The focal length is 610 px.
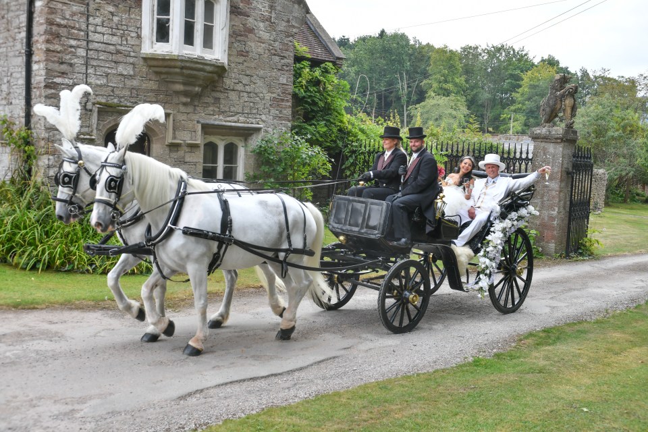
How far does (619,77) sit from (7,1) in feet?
177

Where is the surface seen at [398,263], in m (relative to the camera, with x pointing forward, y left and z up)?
(7.27, -0.89, -0.57)

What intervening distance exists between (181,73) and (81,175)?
6859mm

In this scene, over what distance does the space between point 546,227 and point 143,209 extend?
411 inches

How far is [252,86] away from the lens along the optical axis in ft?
45.5

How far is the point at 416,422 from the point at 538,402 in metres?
1.23

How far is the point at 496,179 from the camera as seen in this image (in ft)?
28.5

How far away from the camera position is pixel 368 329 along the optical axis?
24.8 feet

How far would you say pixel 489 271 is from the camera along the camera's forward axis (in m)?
8.09

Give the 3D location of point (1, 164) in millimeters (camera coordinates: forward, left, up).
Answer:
(11977, 6370, 1021)

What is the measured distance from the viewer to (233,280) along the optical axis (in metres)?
7.21

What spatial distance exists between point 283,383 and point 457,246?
11.9ft

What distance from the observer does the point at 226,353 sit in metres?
6.30

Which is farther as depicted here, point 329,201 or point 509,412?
point 329,201

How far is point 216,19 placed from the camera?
1288 cm

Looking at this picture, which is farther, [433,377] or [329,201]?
[329,201]

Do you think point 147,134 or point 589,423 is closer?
point 589,423

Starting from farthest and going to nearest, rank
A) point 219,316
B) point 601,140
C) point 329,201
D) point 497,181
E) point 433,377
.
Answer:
point 601,140
point 329,201
point 497,181
point 219,316
point 433,377

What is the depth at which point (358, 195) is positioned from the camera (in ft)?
26.4

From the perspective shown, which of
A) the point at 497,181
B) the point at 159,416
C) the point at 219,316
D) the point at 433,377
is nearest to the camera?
the point at 159,416

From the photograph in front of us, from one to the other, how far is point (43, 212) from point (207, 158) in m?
4.17

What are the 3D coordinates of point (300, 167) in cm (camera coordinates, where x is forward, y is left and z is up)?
(1452, 56, 116)

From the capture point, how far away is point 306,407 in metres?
4.99
